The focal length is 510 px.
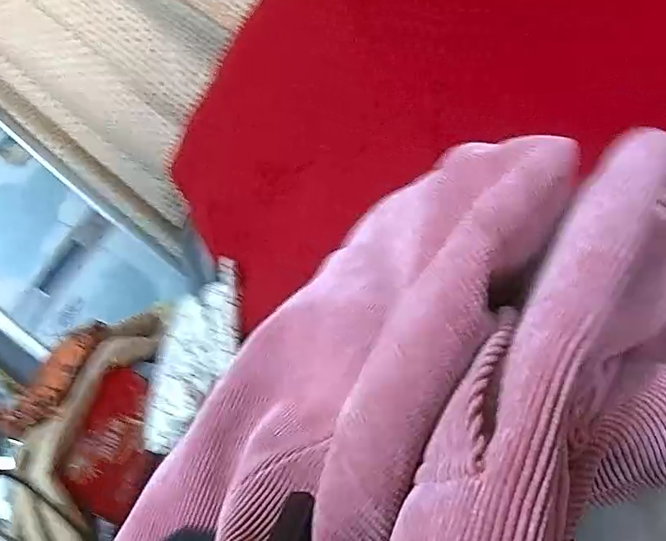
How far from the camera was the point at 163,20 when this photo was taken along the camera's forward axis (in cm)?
99.2

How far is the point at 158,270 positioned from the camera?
1.444 meters

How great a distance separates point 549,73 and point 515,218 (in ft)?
1.187

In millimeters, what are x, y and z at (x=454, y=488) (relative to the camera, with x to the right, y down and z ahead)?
(19, 35, 74)

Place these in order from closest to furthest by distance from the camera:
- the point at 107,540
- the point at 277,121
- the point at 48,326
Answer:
the point at 277,121
the point at 107,540
the point at 48,326

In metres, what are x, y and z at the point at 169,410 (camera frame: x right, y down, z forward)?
(-0.299, 0.238, 0.847)

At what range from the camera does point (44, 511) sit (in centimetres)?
77.0

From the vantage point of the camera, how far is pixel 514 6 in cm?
40.7

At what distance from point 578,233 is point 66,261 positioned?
147.1cm

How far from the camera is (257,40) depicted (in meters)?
0.729

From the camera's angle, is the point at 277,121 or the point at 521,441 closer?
the point at 521,441

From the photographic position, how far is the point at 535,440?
0.238ft

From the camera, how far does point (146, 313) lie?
1151 millimetres

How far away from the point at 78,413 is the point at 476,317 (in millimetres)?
936

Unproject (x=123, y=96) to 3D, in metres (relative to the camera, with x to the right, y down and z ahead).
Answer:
(-0.549, -0.468, 1.180)

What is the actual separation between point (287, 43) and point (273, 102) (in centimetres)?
9.3

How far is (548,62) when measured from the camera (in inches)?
15.53

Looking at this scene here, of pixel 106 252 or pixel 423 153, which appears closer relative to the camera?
pixel 423 153

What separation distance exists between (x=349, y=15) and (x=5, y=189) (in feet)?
4.015

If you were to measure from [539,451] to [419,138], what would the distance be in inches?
19.42

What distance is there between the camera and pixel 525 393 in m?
0.078

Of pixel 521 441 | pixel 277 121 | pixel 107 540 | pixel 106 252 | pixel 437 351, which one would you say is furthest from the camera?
pixel 106 252

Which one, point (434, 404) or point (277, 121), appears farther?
point (277, 121)
